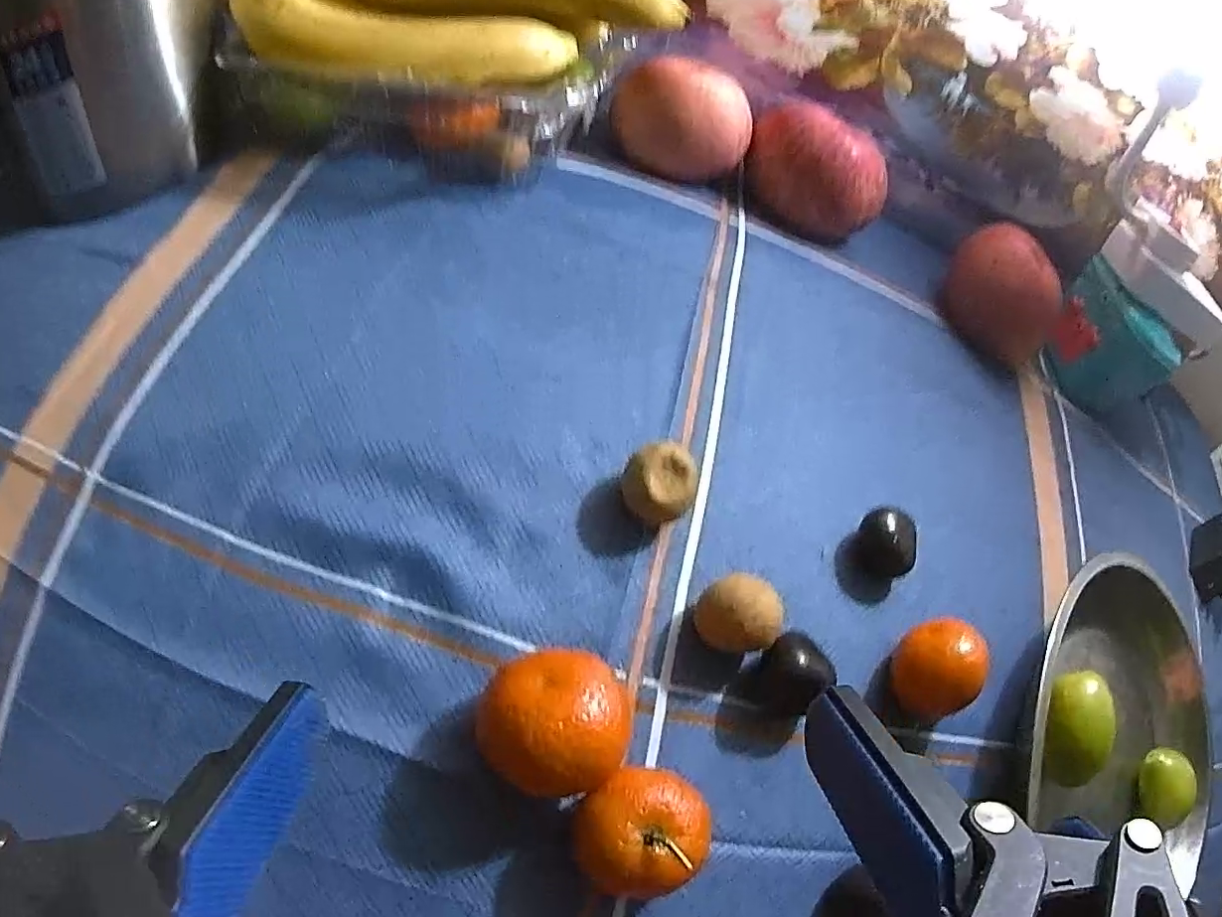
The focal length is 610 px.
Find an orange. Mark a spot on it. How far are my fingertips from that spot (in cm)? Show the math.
Where the fingertips would meet: at (561, 669), depth ≈ 13.1 cm
Orange: at (554, 711), depth ≈ 14.0 cm
Ahead = object depth - fingertip depth = 14.0 - 13.1 = 0.9 cm
Right of the fingertips ≈ -0.2 cm
Down from the fingertips ≈ 1.3 cm
Total distance = √(ahead² + right² + down²) = √(0.9² + (-0.2)² + 1.3²) = 1.6 cm
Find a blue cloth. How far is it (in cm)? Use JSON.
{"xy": [362, 433], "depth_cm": 19.1}
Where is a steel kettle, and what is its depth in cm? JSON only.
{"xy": [135, 78], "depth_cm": 16.3}
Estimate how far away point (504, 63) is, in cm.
20.6
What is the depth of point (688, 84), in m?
0.24
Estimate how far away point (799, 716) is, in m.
0.18
